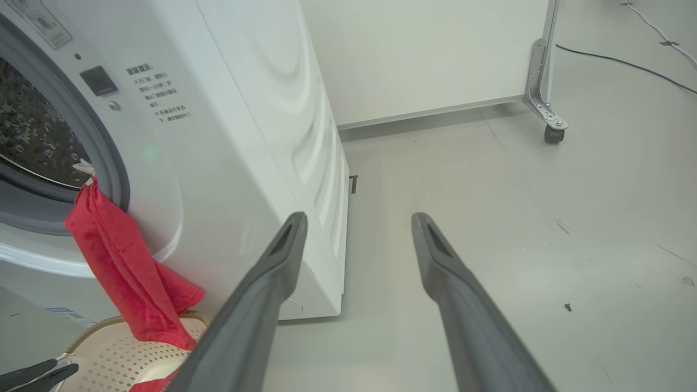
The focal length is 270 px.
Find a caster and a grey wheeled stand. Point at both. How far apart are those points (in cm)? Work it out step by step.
Caster: at (552, 135), depth ≈ 68.3 cm
Grey wheeled stand: at (533, 99), depth ≈ 76.3 cm
Offset across the image ≈ 12.2 cm
Depth offset = 76.3 - 68.3 = 8.0 cm
Total distance = √(offset across the image² + depth offset²) = √(12.2² + 8.0²) = 14.6 cm
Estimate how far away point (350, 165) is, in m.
0.821
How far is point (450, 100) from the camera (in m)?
0.797
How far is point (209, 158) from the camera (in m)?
0.233
